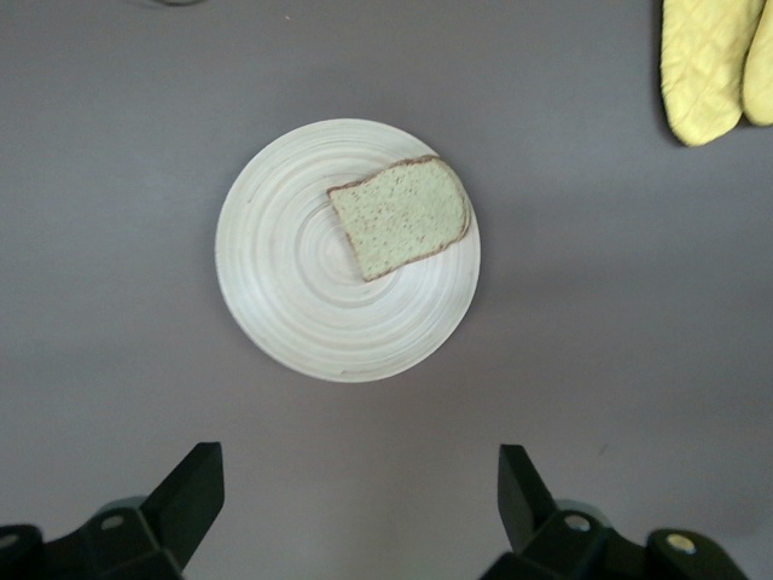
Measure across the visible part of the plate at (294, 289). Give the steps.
Real span ≈ 30.5 cm
Edge pixels: (275, 141), (415, 363)
Span in the image = √((415 - 275)² + (363 - 141)²) = 262 px
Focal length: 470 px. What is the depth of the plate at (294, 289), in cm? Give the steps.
Distance = focal length × real span / span in the image = 470 × 30.5 / 262 = 54.7 cm
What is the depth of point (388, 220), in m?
0.535
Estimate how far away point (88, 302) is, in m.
0.566
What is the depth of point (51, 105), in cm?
52.0
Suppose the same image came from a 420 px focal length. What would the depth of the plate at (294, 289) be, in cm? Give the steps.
Distance = focal length × real span / span in the image = 420 × 30.5 / 262 = 48.9 cm
